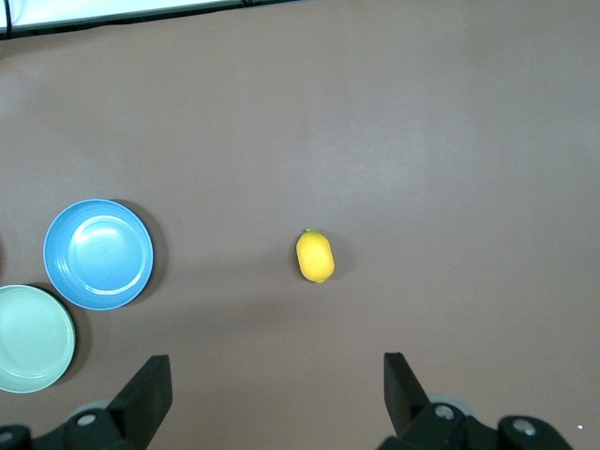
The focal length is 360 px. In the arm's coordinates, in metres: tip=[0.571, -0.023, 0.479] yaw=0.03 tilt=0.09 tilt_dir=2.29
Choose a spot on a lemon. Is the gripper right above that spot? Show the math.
Lemon: at (313, 248)
Spot straight below the gripper: (308, 252)
Error right in the image: about 0.007 m
Error up in the image: about 0.006 m
Image right, in the arm's axes = (cos(yaw), sin(yaw)) = (cos(0.03), sin(0.03)) = (1.000, 0.030)
Image up, in the arm's axes = (-sin(yaw), cos(yaw)) = (-0.030, 1.000)
Move = error right * image right + error up * image up = 0.007 * (1.000, 0.030) + 0.006 * (-0.030, 1.000) = (0.007, 0.006) m
New position = tip + move = (0.571, -0.023) + (0.007, 0.006) = (0.578, -0.017) m
Length of the move = sqrt(0.007^2 + 0.006^2) = 0.009 m
Lined up (within 0.02 m)? 0.009 < 0.02, so yes
